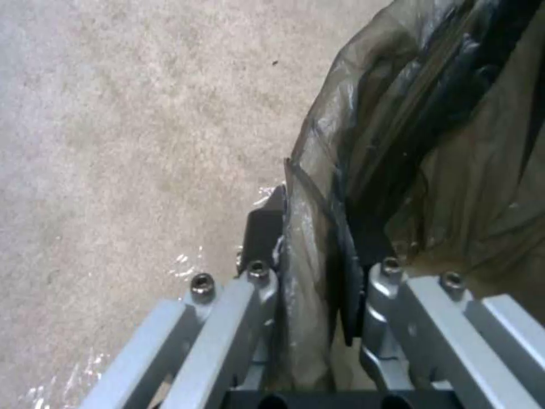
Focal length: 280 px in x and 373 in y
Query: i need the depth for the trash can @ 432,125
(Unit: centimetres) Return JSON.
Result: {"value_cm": 16}
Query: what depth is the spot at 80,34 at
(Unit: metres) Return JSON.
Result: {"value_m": 0.46}
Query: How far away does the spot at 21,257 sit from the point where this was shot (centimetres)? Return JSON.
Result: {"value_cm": 32}
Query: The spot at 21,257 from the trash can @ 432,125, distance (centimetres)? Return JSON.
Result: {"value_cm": 42}
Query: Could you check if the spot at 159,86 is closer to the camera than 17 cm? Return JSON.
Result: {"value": false}
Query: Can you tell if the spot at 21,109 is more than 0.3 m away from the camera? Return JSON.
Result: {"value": true}
